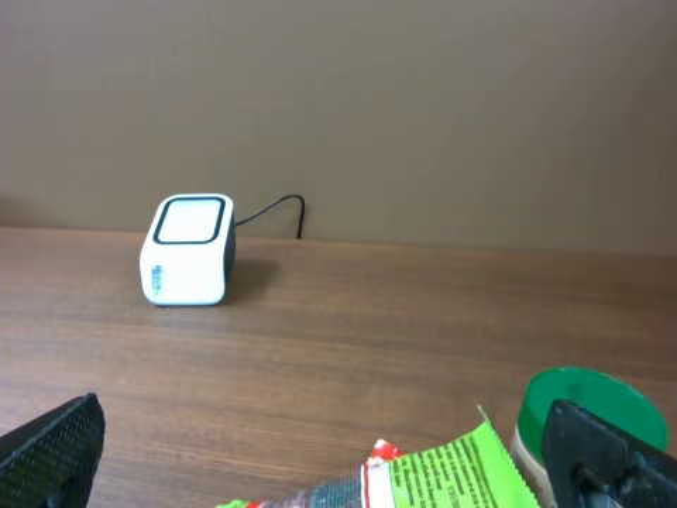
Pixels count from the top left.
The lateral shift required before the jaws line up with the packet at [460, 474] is 7 cm right.
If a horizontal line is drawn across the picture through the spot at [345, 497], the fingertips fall above it.
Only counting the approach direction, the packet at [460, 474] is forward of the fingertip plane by 9 cm.
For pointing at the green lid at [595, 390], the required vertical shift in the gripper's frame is down.
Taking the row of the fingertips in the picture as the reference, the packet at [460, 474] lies below it.
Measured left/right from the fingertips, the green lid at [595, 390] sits 15 cm right.
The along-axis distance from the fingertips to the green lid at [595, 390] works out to 12 cm.
